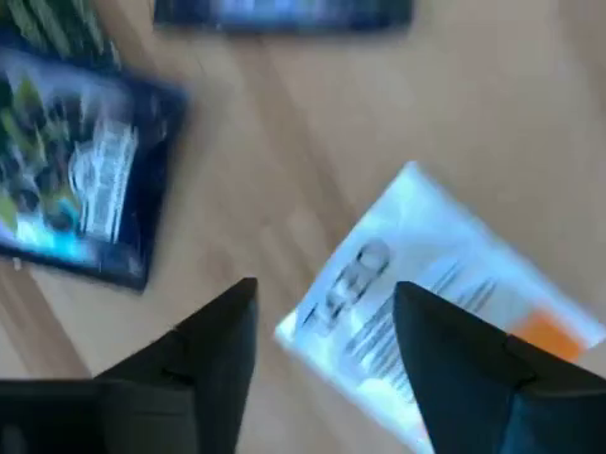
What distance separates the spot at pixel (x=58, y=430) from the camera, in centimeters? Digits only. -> 3.5
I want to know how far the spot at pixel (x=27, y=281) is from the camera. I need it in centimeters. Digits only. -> 12.6
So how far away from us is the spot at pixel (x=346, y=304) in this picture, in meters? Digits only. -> 0.131
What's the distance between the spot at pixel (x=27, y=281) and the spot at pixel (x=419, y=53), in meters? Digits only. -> 0.142
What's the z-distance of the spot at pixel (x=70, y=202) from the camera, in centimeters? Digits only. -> 12.1
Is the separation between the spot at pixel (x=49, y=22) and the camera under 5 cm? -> No.
